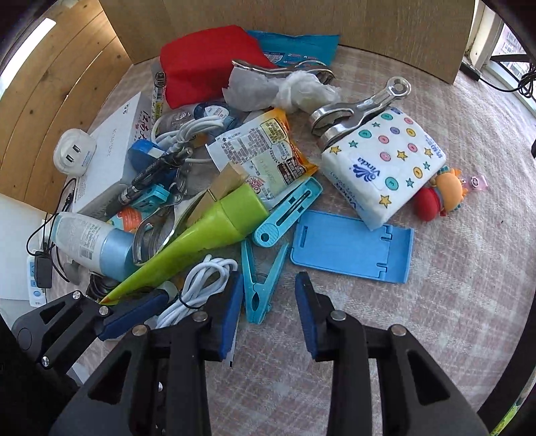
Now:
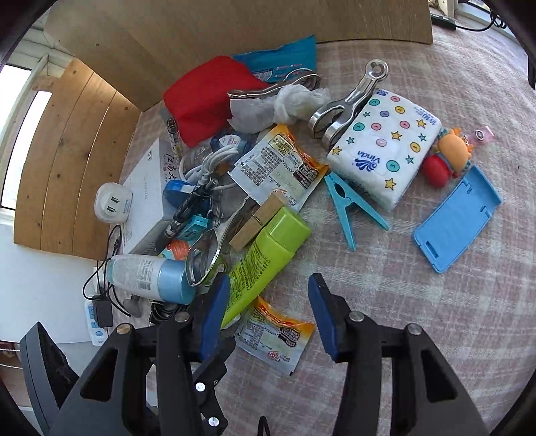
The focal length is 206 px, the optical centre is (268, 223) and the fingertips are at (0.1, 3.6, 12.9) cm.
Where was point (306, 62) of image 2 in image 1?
[322, 58]
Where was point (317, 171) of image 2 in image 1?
[304, 169]
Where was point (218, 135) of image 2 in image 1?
[205, 103]
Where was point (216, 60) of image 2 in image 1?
[228, 29]
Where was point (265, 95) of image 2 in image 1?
[271, 74]
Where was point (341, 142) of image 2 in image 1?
[343, 143]
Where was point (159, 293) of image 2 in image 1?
[100, 265]
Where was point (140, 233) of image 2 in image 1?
[93, 192]
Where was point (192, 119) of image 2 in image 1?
[183, 80]
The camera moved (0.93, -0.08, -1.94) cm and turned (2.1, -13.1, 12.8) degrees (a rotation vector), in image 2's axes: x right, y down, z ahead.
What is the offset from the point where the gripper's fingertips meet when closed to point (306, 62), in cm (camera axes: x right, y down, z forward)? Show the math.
Same point in image 1: (322, 58)
Lens distortion: too large to triangulate
Depth by eye ≈ 16.1 cm
Right of the camera ≈ 3.9 cm
Down from the camera ≈ -16.4 cm
Offset = (right, down, depth) - fingertips = (3.9, -16.4, 16.1) - (0.1, 3.6, 12.9) = (3.8, -20.0, 3.2) cm
If I closed now, would that point be between the fingertips? no
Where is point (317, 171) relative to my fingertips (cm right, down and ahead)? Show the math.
Same point in image 1: (304, 169)
Lens distortion: small
Corrected for the turn = (304, 169) rotated by (-2.1, 13.1, -12.8) degrees = (341, 162)
Disparity in x = 341 - 317 = 24 px
Pixels from centre = 341 - 268 = 73 px
Depth = (focal length * move right - pixels from centre * move ahead) / disparity = (206 * 0.93 - 73 * (-1.94)) / 24 = (191.58 - (-141.62)) / 24 = 333.2 / 24 = 13.9 cm
Right of the camera = (x - centre x) * depth / focal length = (317 - 268) * 13.9 / 206 = 3.3 cm
Down from the camera = (y - centre y) * depth / focal length = (171 - 223) * 13.9 / 206 = -3.5 cm
Offset = (right, down, depth) - fingertips = (3.3, -3.5, 13.9) - (0.1, 3.6, 12.9) = (3.2, -7.1, 1.0) cm
If I closed now, would that point be between the fingertips? no
